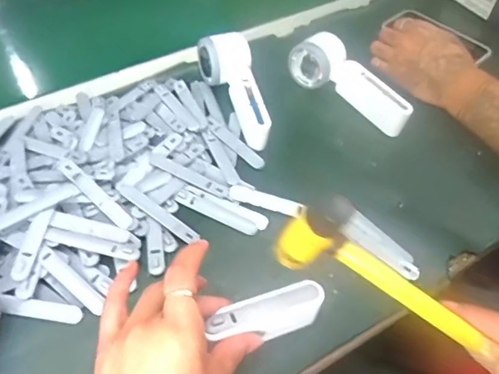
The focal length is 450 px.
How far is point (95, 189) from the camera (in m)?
0.435
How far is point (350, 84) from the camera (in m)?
0.529
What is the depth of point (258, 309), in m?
0.343
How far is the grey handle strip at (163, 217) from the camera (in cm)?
44.2
